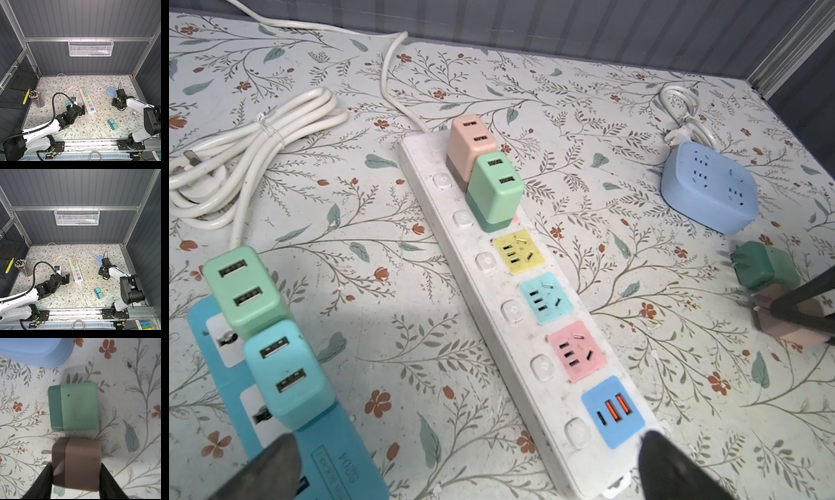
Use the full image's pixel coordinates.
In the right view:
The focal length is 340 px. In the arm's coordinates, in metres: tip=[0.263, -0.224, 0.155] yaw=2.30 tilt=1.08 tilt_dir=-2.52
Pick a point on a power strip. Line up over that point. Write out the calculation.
Power strip: at (487, 260)
Where the gripper would land: (419, 486)
Error right in the picture: about 0.039 m
Error up in the picture: about 0.138 m
Picture right, in the arm's axes = (cos(yaw), sin(yaw)) = (cos(2.30), sin(2.30)) = (-0.666, 0.746)
Picture up, in the arm's axes = (-sin(yaw), cos(yaw)) = (-0.746, -0.666)
Move = error right * picture right + error up * picture up = 0.039 * (-0.666, 0.746) + 0.138 * (-0.746, -0.666) = (-0.129, -0.063) m
Target = tip + move = (0.263, -0.224) + (-0.129, -0.063) = (0.134, -0.287) m
Distance to move = sqrt((-0.129)^2 + (-0.063)^2) = 0.144 m
Lined up before moving (within 0.02 m)? 0.144 >= 0.02, so no
